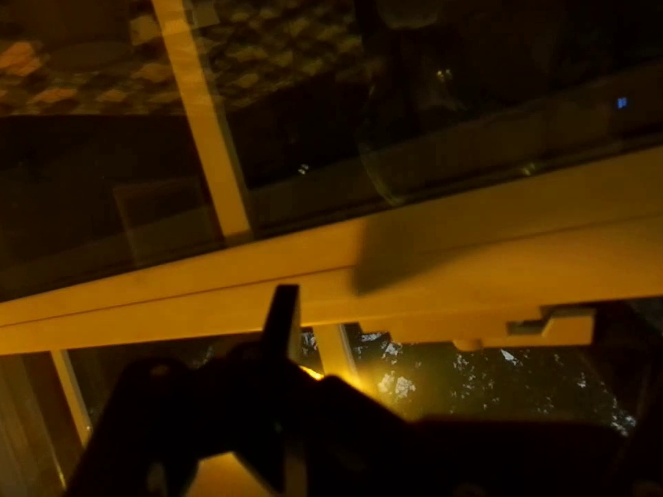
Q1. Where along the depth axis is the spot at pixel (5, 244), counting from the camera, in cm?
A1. 33.5

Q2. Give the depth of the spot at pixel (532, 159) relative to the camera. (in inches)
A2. 6.4

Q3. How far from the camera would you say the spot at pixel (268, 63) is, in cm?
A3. 18.9

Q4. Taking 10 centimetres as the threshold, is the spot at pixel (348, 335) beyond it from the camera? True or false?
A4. true

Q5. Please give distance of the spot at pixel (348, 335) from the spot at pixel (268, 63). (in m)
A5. 0.126

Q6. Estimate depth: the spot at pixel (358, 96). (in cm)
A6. 18.4

